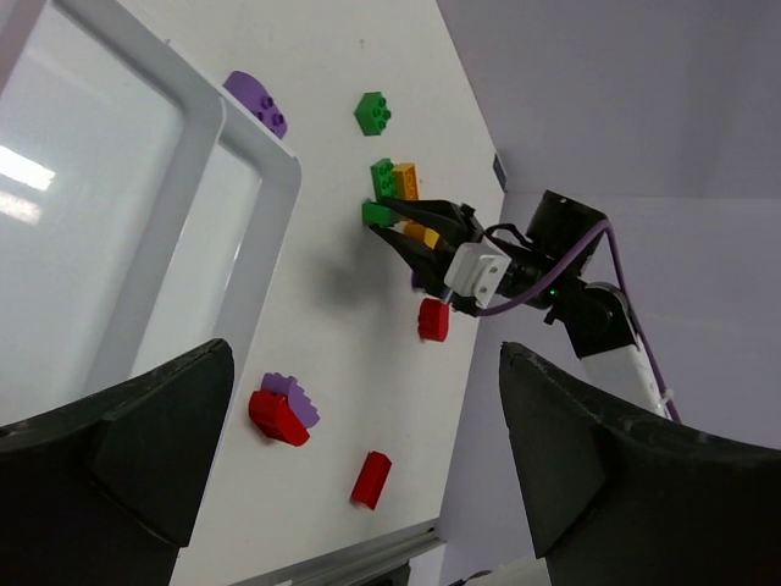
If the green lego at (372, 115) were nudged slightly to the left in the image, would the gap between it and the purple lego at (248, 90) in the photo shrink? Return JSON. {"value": "yes"}
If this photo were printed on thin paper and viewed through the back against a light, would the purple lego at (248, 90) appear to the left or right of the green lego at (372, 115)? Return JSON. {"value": "right"}
